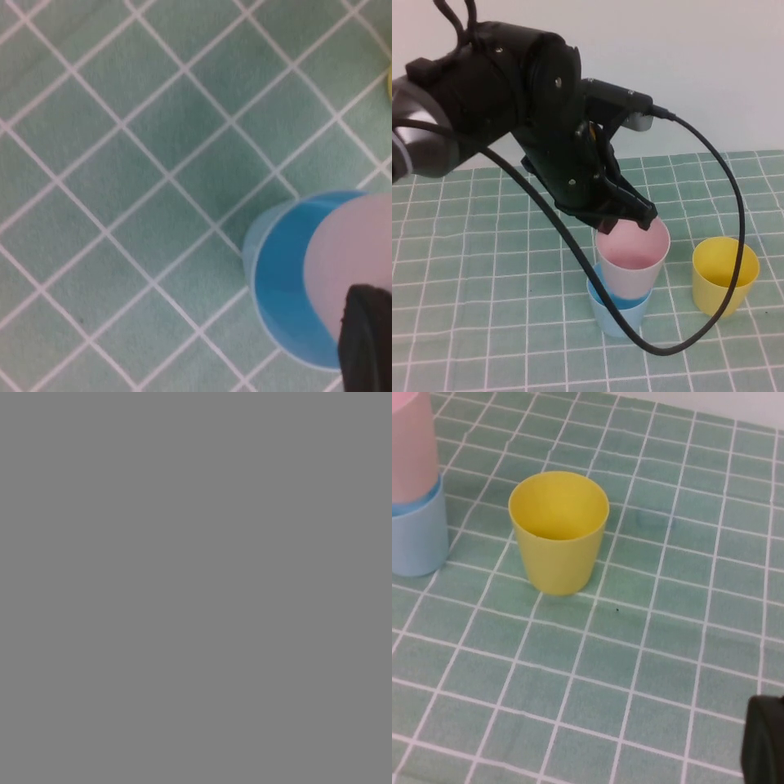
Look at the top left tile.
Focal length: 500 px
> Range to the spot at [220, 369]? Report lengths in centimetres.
Approximately 29.1 centimetres
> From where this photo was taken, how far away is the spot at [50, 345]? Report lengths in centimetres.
Approximately 29.1 centimetres
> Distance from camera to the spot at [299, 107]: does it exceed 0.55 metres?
No
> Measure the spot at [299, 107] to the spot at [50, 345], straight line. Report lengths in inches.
Approximately 7.9 inches
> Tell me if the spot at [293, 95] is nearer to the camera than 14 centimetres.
No
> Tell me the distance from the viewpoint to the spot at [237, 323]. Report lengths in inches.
Approximately 11.4 inches
